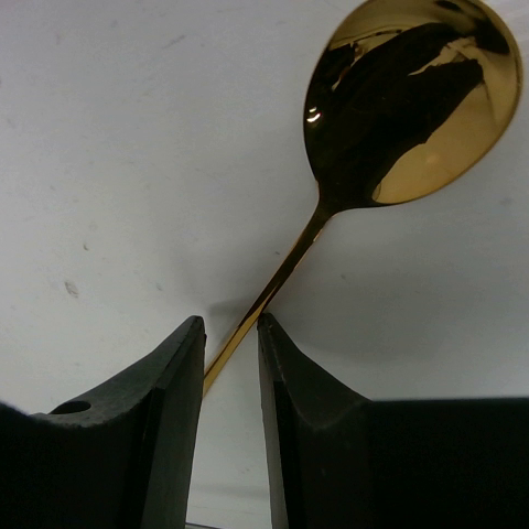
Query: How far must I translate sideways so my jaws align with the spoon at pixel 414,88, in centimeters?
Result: 4.3 centimeters right
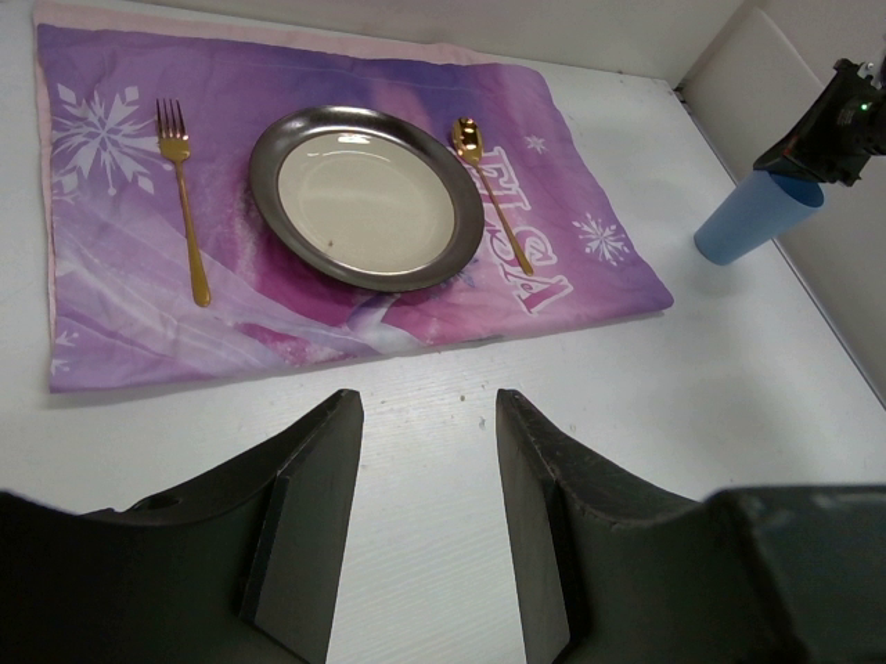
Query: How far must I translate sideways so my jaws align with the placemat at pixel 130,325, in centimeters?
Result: 22.2 centimeters left
